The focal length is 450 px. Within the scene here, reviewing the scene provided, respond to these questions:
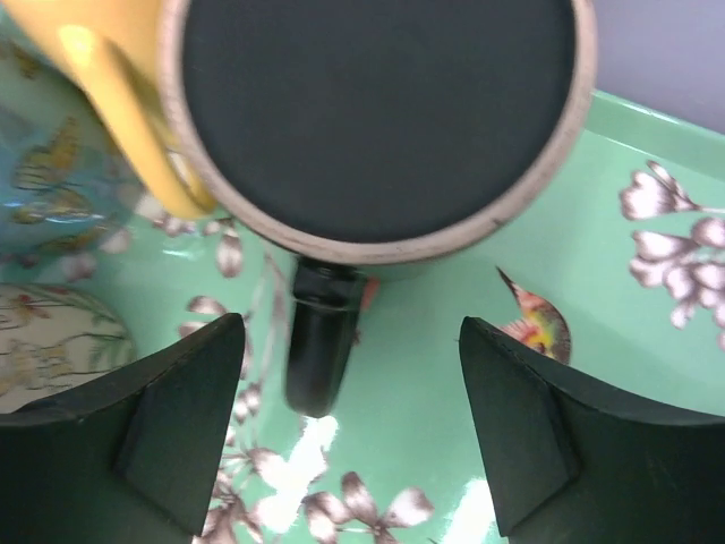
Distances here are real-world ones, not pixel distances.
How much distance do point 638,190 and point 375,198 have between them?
166mm

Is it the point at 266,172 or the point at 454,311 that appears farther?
the point at 454,311

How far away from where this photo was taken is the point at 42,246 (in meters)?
0.194

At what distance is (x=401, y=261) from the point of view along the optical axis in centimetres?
10.0

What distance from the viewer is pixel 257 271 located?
216mm

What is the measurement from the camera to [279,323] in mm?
214

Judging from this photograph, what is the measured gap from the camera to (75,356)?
0.585 ft

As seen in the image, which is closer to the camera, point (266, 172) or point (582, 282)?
point (266, 172)

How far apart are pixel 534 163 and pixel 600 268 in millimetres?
132

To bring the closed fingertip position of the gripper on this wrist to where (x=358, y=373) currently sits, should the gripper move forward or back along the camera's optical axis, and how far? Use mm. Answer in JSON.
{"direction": "forward", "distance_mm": 62}

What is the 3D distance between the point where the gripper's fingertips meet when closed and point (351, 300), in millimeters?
33

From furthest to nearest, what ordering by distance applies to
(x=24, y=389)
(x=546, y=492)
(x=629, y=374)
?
1. (x=629, y=374)
2. (x=24, y=389)
3. (x=546, y=492)

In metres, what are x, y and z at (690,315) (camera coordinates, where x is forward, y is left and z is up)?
(0.203, -0.152, -0.021)

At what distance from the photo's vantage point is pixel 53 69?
0.160 metres

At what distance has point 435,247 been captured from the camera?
9.9cm

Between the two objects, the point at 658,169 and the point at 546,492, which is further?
the point at 658,169

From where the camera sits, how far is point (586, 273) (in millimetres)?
207

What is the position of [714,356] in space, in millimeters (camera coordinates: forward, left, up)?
(202, -162, -39)

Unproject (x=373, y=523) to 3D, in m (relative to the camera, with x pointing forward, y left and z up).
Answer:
(0.208, -0.006, -0.119)

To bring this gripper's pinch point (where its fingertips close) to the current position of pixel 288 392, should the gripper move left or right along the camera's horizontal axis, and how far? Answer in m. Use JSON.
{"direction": "left", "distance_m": 0.019}

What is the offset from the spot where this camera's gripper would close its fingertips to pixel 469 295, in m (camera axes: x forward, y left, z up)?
(0.060, -0.054, 0.007)

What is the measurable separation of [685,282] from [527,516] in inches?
6.62

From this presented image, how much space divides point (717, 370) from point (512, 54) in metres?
0.189

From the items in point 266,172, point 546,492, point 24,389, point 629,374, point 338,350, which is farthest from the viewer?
point 629,374

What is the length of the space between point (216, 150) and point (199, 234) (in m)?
0.123

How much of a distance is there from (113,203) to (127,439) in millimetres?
160

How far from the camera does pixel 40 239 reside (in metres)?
0.184
